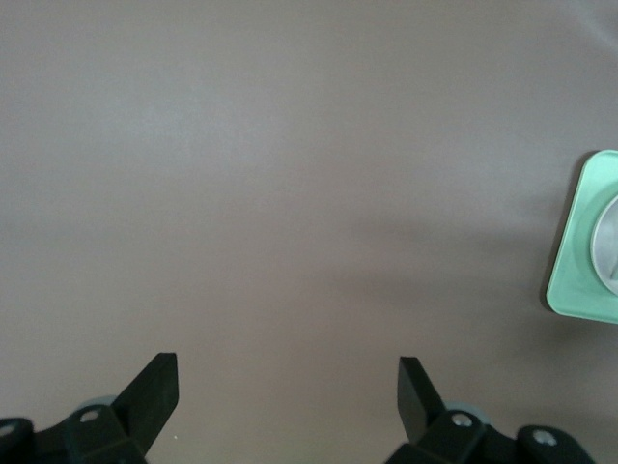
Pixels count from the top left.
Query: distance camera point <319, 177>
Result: 57.5 cm.
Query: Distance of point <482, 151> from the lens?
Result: 57.2 cm.
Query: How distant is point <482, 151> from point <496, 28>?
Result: 17.6 cm.
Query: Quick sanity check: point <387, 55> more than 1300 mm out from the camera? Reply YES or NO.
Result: NO.
